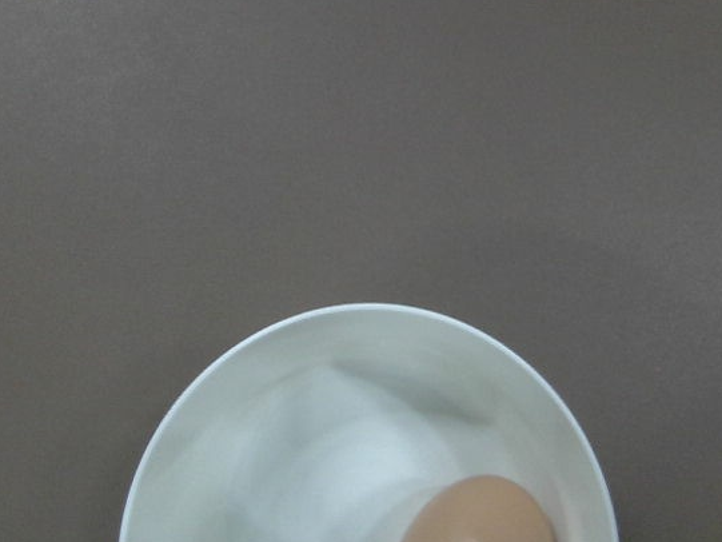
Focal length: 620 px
What is the depth value of point x=517, y=398?
Answer:
The camera sees point x=517, y=398 at a depth of 0.175 metres.
How much distance separates the camera from point x=23, y=3?
Answer:
The range from the camera to point x=23, y=3 is 0.222 metres.
What is the distance between the camera and point x=302, y=164?
Answer:
Relative to the camera, point x=302, y=164 sits at a depth of 0.214 metres.
Could you estimate how far point x=651, y=194 is from the camera?
Answer:
Point x=651, y=194 lies at roughly 0.215 metres from the camera.
Give me the range from the camera to point x=108, y=131.
Answer:
Point x=108, y=131 has a depth from the camera of 0.214 metres.
Estimate how far from the lens point x=266, y=111 is.
Answer:
Point x=266, y=111 is at a depth of 0.217 metres.
